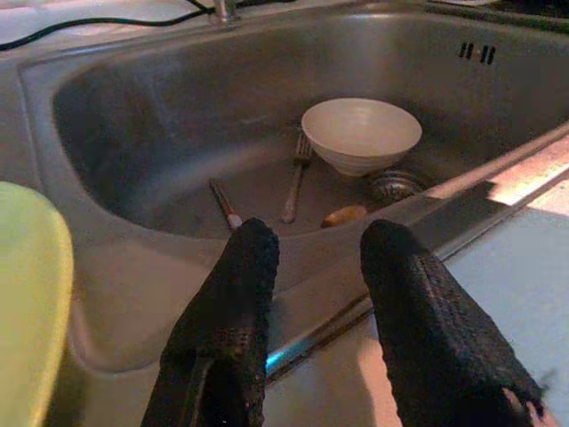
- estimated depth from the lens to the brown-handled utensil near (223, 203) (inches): 18.0
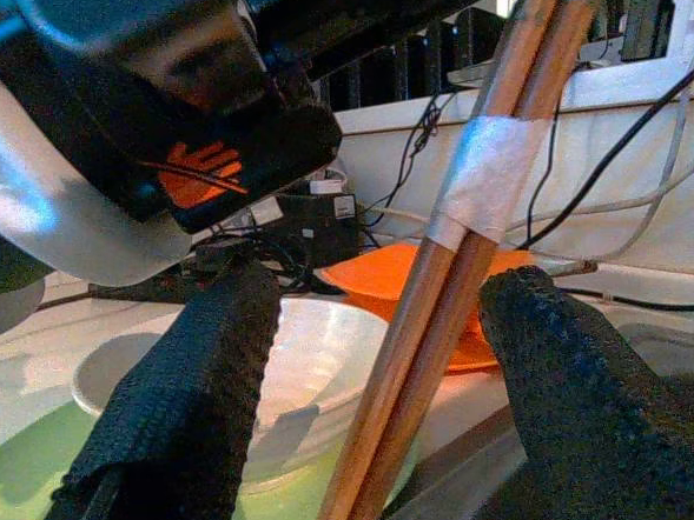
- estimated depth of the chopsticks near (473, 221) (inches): 3.4
